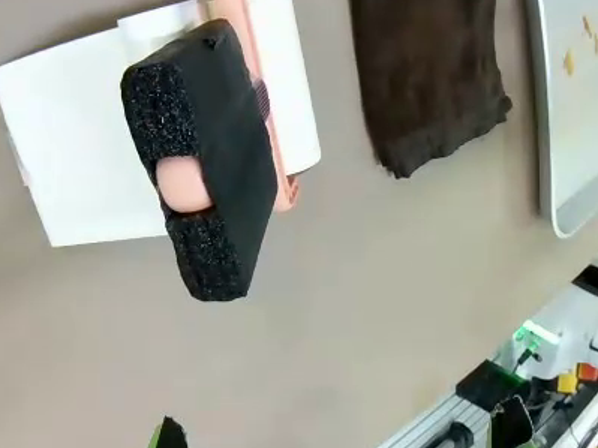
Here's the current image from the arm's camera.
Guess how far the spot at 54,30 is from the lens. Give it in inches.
9.9
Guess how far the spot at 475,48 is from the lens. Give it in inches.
17.1
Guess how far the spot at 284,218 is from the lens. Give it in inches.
14.6
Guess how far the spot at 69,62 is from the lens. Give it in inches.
9.0
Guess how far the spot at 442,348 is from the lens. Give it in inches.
20.9
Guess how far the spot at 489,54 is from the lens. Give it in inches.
17.7
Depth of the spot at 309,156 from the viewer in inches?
11.9
